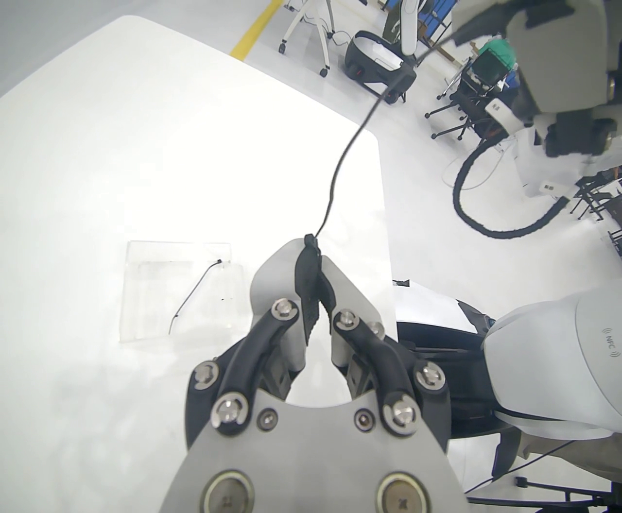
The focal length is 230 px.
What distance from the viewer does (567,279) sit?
2427 mm

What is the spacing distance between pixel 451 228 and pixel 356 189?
1.768m

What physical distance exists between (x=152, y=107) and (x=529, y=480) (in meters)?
2.462

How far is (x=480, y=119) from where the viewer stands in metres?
2.206

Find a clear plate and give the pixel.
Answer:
(146, 310)

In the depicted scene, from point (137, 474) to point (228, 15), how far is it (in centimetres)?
271.8

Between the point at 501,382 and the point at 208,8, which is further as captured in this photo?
the point at 208,8

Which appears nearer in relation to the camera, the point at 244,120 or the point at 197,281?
the point at 197,281

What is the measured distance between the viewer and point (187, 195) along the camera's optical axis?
0.297 metres

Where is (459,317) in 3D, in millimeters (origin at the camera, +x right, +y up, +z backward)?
(505, -219, -808)

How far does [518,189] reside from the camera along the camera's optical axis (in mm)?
2948

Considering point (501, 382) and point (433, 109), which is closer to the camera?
point (501, 382)

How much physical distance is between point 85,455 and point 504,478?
6.873 ft

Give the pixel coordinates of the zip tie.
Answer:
(333, 179)

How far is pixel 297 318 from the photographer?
0.087 m

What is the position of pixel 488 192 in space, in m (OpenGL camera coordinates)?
(1.902, 0.705, -2.500)

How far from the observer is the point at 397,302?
0.744 metres

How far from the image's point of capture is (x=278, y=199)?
0.360 m

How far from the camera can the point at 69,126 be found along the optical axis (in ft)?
0.856
